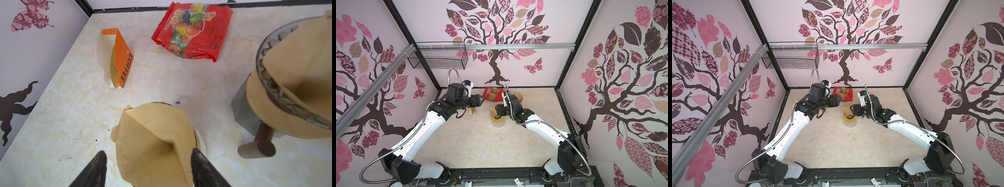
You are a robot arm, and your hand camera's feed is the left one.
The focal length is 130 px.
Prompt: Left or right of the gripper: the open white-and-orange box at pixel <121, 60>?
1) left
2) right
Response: 1) left

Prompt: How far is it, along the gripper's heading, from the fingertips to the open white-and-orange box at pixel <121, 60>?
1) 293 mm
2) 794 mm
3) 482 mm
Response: 1) 293 mm

